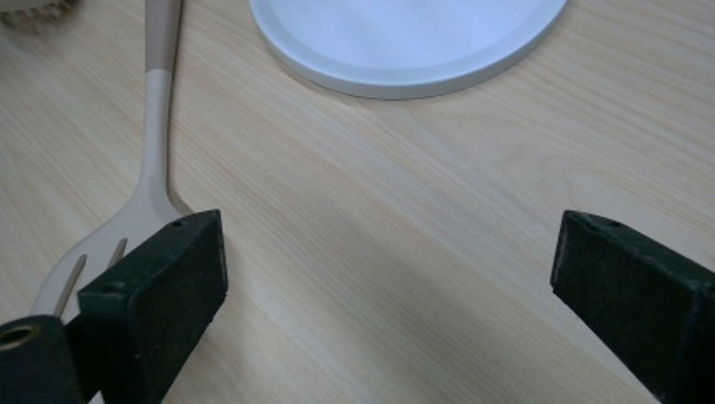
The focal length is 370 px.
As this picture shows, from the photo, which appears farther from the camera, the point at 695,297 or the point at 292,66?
the point at 292,66

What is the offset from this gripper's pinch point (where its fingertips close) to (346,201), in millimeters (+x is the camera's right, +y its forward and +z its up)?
(-14, 81, 7)

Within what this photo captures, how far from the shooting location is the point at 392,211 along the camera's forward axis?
7.43 inches

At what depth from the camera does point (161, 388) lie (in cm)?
6.5

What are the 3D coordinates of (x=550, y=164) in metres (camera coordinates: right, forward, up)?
(0.099, 0.186, 0.019)

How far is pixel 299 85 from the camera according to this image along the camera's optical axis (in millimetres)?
223

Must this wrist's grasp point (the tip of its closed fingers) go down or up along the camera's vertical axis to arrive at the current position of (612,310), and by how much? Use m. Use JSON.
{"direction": "down", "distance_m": 0.017}

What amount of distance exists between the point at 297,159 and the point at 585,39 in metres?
0.178

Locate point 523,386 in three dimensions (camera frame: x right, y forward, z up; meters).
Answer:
(0.071, 0.155, -0.079)

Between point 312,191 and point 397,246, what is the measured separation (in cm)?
5.4

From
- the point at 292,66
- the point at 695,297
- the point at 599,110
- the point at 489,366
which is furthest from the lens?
the point at 292,66

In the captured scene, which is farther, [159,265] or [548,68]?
[548,68]

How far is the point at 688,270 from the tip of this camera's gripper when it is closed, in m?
0.069

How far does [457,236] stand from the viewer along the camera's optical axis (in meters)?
0.180

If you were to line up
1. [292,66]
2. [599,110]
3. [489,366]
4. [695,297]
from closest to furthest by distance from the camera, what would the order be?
1. [695,297]
2. [489,366]
3. [599,110]
4. [292,66]

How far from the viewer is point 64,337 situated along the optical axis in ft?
0.172

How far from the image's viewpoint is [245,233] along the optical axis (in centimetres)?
19.5

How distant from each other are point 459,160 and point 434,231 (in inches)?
1.62

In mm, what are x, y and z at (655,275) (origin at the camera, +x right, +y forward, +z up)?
(55, 67, -14)

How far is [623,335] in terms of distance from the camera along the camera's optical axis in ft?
0.248

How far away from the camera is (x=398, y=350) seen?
0.166 m

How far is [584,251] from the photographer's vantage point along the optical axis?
0.085 meters

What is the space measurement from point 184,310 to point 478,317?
0.438ft

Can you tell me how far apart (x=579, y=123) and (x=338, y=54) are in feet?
0.451

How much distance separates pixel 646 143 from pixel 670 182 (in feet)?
0.072

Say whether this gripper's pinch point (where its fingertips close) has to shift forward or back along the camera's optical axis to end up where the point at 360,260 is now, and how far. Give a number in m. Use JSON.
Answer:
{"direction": "forward", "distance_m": 0.070}

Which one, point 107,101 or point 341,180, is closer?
point 341,180
